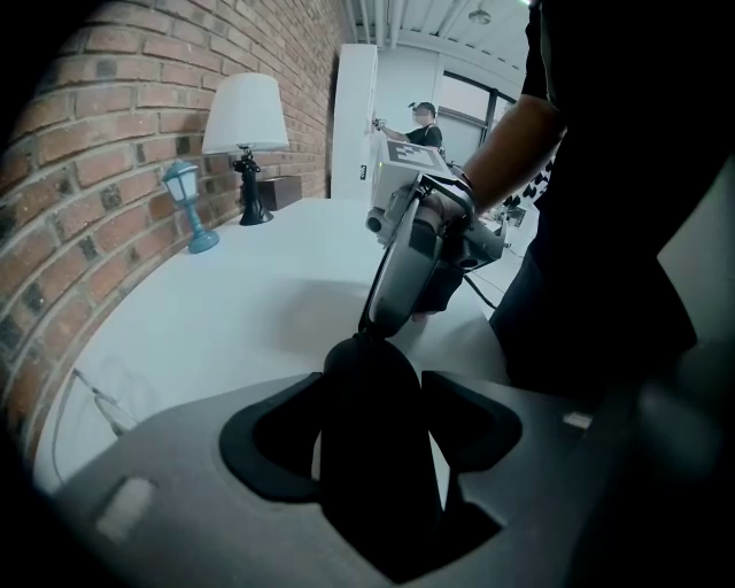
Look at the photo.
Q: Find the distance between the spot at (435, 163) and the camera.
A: I'd estimate 13.7 cm.
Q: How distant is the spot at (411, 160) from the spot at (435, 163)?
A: ~2.6 cm
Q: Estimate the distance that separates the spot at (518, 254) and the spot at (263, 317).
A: The distance is about 356.5 cm.
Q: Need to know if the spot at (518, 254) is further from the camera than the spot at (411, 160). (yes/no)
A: yes
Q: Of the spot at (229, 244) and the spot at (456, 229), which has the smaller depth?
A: The spot at (456, 229) is nearer the lens.
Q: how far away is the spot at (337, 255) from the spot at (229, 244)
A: Straight line: 25.1 cm.
